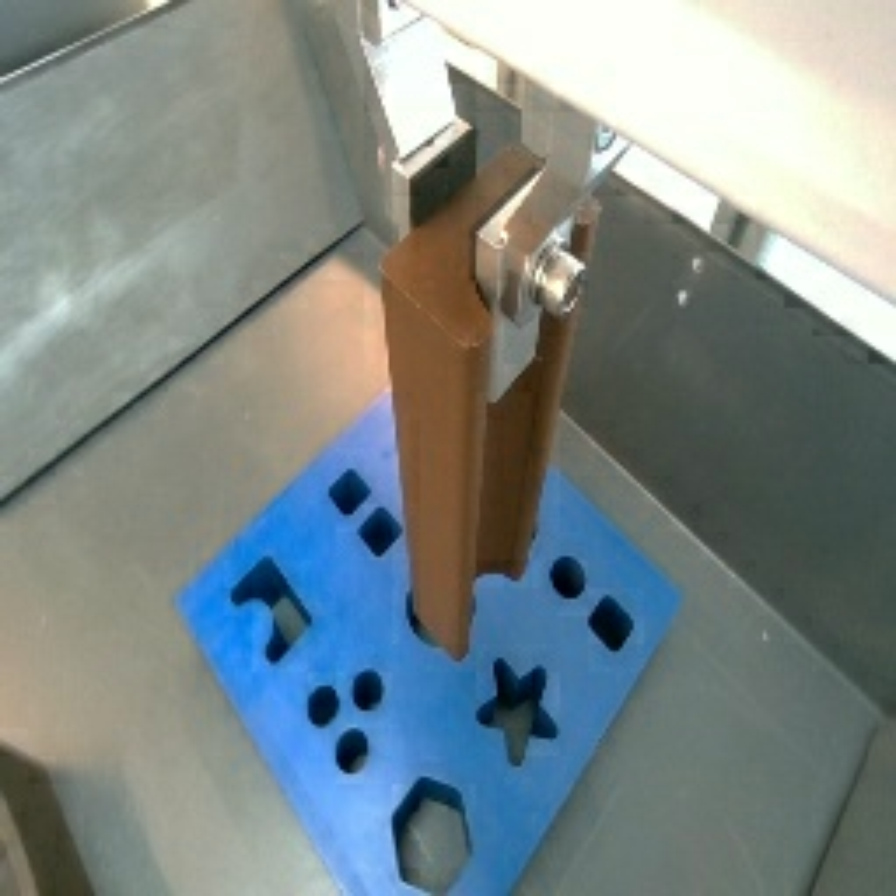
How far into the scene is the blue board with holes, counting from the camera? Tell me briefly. 301 mm or so.
